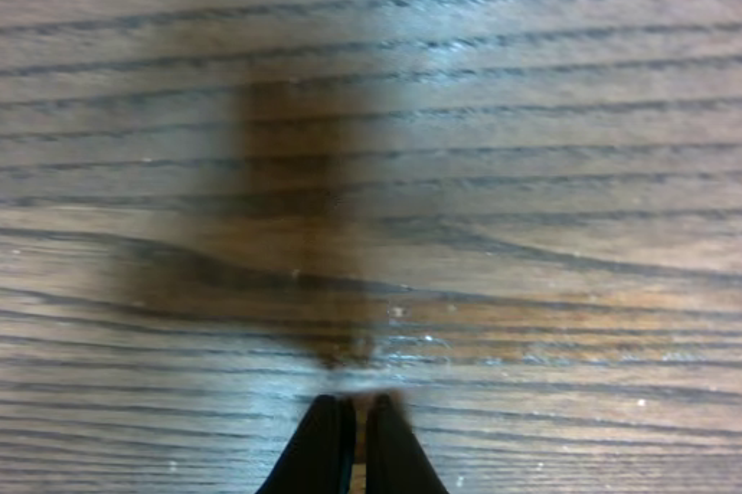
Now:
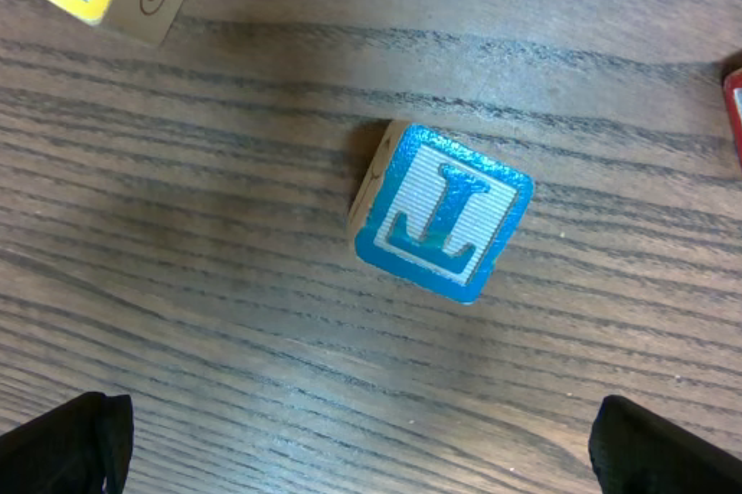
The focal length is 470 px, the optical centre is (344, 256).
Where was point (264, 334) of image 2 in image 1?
out of view
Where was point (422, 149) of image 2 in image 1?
out of view
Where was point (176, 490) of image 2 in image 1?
out of view
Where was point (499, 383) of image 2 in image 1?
[37, 172]
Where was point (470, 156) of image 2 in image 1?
out of view
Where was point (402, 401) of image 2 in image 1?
out of view
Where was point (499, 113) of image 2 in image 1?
out of view
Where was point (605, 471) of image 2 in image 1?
on the gripper
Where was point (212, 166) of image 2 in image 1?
out of view
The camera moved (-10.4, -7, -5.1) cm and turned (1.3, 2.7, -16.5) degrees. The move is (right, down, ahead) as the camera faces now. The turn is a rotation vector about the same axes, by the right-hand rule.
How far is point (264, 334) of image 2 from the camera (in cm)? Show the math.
Match in image 1: out of view, so can't triangulate
Estimated depth ≈ 13.5 cm
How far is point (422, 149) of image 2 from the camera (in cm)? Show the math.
Match in image 1: out of view, so can't triangulate
Estimated depth ≈ 9.2 cm
